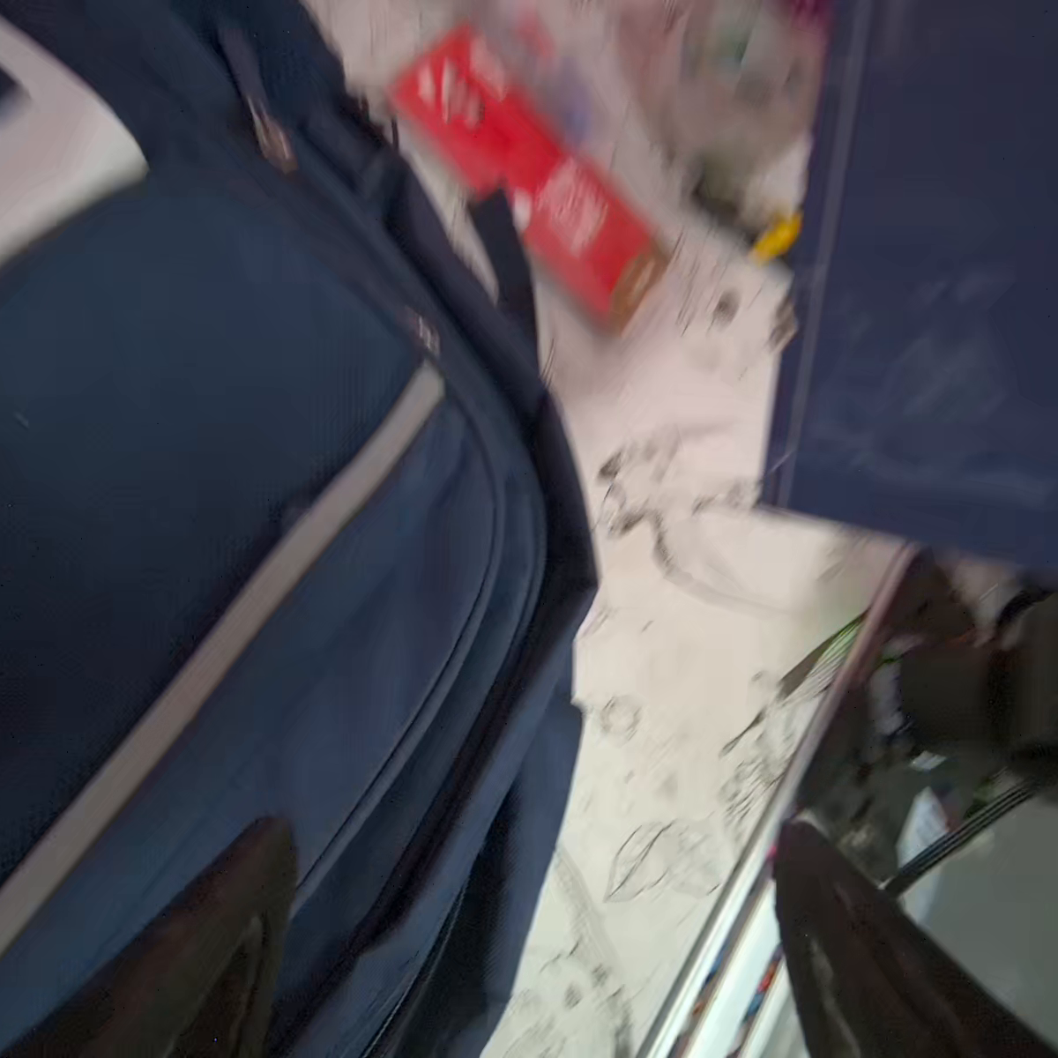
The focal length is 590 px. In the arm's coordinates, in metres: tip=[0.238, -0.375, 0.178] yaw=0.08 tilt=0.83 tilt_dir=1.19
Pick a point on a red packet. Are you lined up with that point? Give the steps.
Red packet: at (455, 90)
Going straight down, the gripper lands at: (390, 781)
Offset right in the picture ~ 0.029 m
Offset up in the picture ~ 0.303 m
Picture right, in the arm's axes = (cos(yaw), sin(yaw)) = (cos(0.08), sin(0.08)) = (0.997, 0.080)
Picture up, in the arm's axes = (-sin(yaw), cos(yaw)) = (-0.080, 0.997)
Move = offset right * picture right + offset up * picture up = 0.029 * (0.997, 0.080) + 0.303 * (-0.080, 0.997) = (0.005, 0.304) m
New position = tip + move = (0.238, -0.375) + (0.005, 0.304) = (0.243, -0.071) m
Distance to move = sqrt(0.005**2 + 0.304**2) = 0.304 m
Lined up (within 0.02 m)? 0.304 >= 0.02, so no
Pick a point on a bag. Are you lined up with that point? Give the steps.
Bag: at (155, 553)
Going straight down, the gripper lands at: (390, 781)
Offset right in the picture ~ -0.067 m
Offset up in the picture ~ 0.060 m
Picture right, in the arm's axes = (cos(yaw), sin(yaw)) = (cos(0.08), sin(0.08)) = (0.997, 0.080)
Picture up, in the arm's axes = (-sin(yaw), cos(yaw)) = (-0.080, 0.997)
Move = offset right * picture right + offset up * picture up = -0.067 * (0.997, 0.080) + 0.060 * (-0.080, 0.997) = (-0.072, 0.054) m
New position = tip + move = (0.238, -0.375) + (-0.072, 0.054) = (0.166, -0.321) m
Distance to move = sqrt((-0.072)**2 + 0.054**2) = 0.090 m
Lined up (within 0.02 m)? 0.090 >= 0.02, so no
